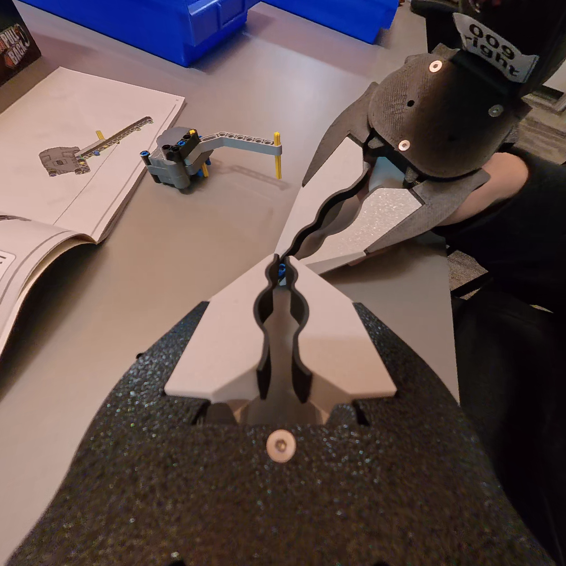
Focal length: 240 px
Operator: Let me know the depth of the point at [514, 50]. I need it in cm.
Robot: approximately 9.5 cm
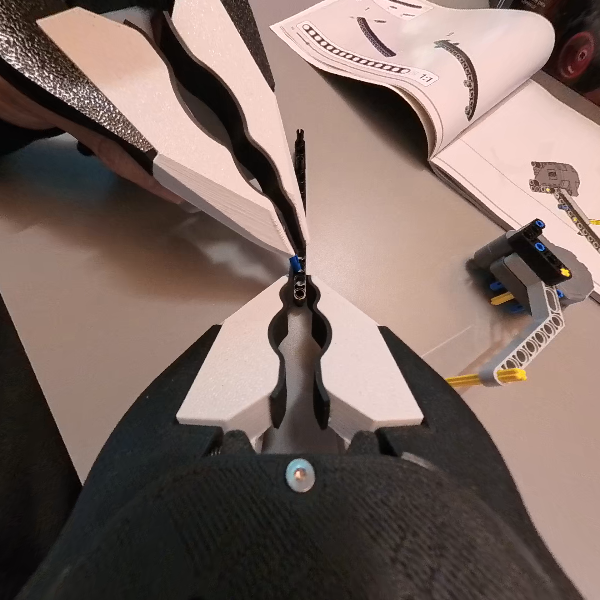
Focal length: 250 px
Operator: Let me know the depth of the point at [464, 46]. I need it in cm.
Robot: approximately 17.5 cm
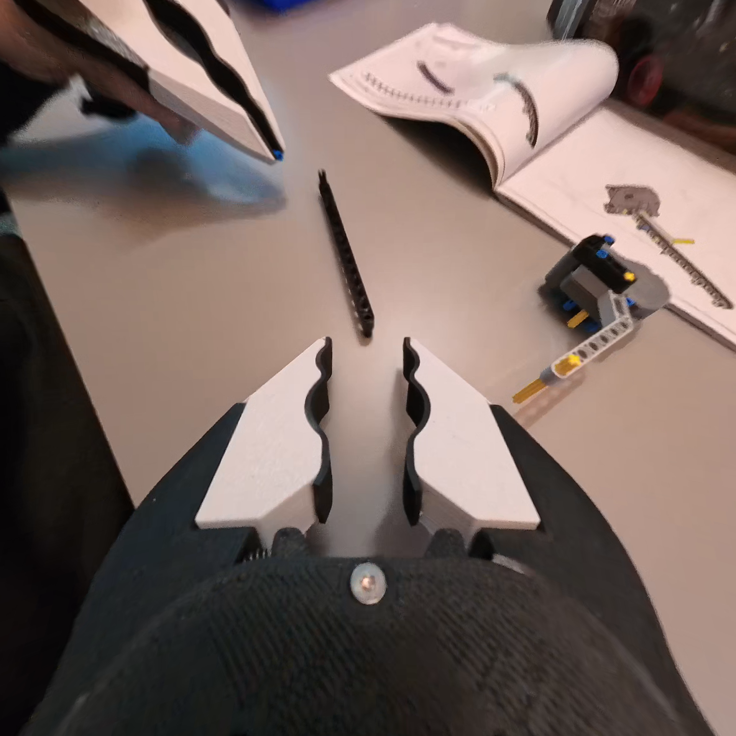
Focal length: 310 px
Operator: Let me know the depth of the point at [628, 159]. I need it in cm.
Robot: approximately 22.1 cm
